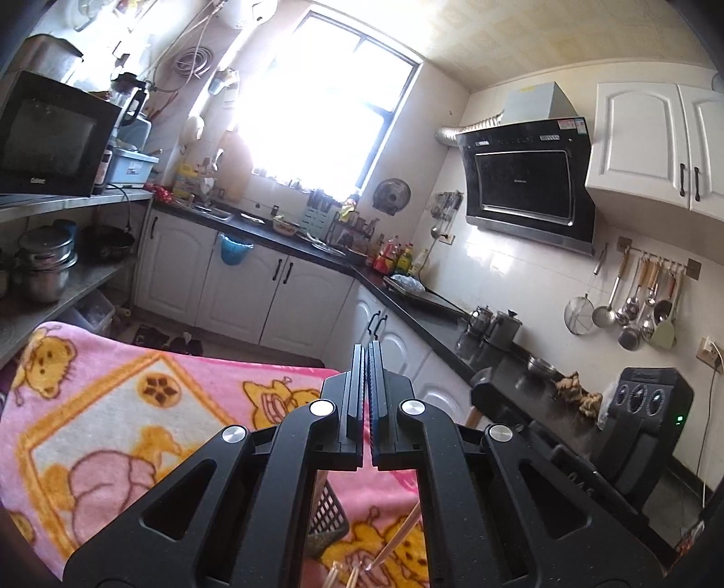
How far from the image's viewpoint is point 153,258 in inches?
47.39

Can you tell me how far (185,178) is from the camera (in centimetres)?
147.2

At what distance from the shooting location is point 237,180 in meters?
1.698

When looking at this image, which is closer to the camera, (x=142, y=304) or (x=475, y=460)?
(x=475, y=460)

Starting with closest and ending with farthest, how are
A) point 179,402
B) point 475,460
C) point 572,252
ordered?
point 475,460 < point 179,402 < point 572,252

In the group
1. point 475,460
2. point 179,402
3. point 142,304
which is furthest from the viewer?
point 142,304

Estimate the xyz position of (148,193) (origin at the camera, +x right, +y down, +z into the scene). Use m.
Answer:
(-1.038, -0.463, 1.012)

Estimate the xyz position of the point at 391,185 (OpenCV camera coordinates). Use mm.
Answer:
(235, -802, 2056)

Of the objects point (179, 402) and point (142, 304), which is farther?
point (142, 304)

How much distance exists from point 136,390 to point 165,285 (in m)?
1.168

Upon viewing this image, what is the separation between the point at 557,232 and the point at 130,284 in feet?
7.112

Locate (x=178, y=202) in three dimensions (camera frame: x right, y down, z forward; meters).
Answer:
(-0.980, -0.461, 1.209)

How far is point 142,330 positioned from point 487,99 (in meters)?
3.046

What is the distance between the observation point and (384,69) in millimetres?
1891

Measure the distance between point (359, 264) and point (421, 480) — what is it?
5.990 ft

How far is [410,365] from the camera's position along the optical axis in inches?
38.77

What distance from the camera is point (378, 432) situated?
6.9cm

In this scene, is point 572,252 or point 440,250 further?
point 440,250

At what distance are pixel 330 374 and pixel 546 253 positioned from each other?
114.3 centimetres

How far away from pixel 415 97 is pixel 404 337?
2046 millimetres

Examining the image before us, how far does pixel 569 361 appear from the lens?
2.928 feet

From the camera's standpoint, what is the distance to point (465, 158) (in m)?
1.478

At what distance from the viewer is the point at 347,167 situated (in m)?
2.048
